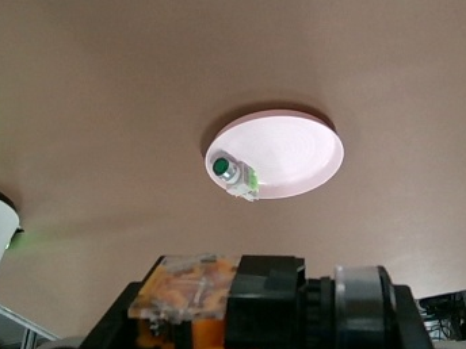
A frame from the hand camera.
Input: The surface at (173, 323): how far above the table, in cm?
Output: Roughly 38.1 cm.
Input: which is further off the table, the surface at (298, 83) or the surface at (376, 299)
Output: The surface at (376, 299).
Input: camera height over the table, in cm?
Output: Roughly 42.9 cm.
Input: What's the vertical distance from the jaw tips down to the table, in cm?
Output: Roughly 37.1 cm.
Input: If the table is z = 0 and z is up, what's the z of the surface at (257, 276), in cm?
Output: Roughly 36.7 cm.
